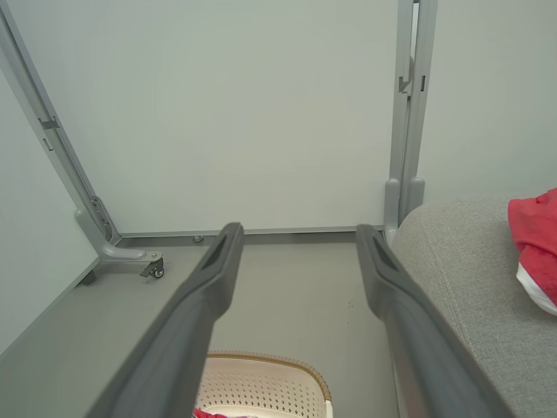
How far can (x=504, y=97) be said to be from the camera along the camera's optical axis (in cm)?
65.7

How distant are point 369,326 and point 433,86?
59.9cm

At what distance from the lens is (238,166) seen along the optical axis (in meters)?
0.872

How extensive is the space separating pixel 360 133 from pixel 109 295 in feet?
3.033

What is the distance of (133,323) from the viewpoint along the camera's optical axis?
0.808 meters

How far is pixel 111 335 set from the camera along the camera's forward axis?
779 mm

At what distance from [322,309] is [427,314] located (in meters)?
0.728

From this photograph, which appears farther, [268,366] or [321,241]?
[321,241]

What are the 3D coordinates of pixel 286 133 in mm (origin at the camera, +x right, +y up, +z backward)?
(23, 207, -797)

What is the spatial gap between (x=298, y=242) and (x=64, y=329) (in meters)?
0.774

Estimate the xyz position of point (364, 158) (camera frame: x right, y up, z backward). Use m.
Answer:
(0.239, 0.141, -0.792)

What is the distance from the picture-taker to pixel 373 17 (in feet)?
2.096

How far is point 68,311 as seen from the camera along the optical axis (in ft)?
2.928

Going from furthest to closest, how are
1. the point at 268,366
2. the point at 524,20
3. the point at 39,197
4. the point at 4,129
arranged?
the point at 39,197
the point at 4,129
the point at 524,20
the point at 268,366

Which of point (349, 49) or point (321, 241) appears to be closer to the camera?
point (349, 49)

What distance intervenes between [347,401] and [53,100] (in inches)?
44.14

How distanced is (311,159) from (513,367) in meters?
0.667

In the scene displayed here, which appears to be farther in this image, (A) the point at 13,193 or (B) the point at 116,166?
(B) the point at 116,166

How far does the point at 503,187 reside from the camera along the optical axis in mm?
753

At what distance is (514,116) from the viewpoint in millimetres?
670

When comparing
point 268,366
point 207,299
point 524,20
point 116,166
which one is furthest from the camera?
point 116,166

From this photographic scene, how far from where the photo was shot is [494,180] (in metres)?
0.753

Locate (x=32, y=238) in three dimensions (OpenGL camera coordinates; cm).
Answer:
(-65.5, -7.9, -75.8)
